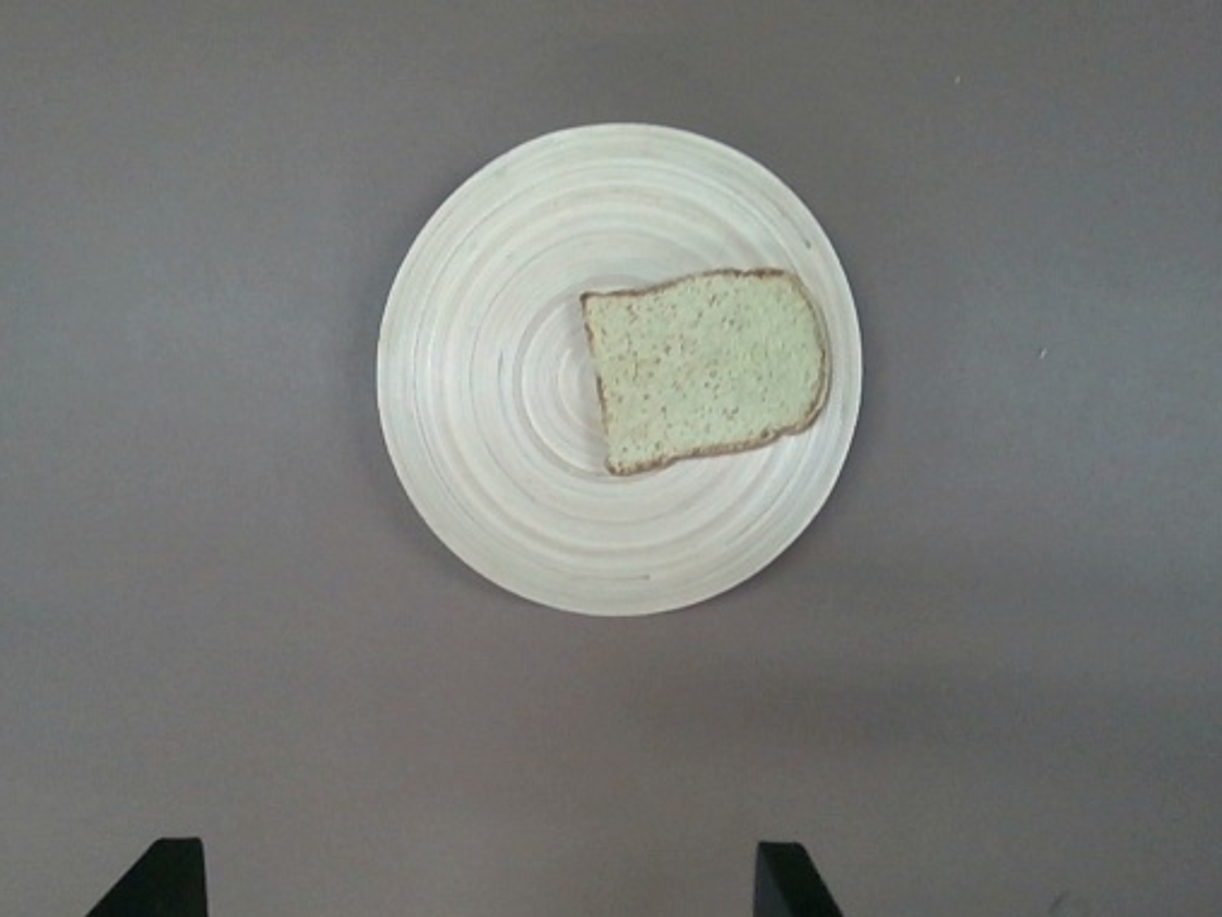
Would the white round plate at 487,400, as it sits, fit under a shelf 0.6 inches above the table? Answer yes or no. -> No
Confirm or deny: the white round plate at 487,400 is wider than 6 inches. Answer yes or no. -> Yes
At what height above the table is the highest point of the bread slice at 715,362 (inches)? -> About 1.7 inches
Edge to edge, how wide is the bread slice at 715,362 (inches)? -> About 5.6 inches
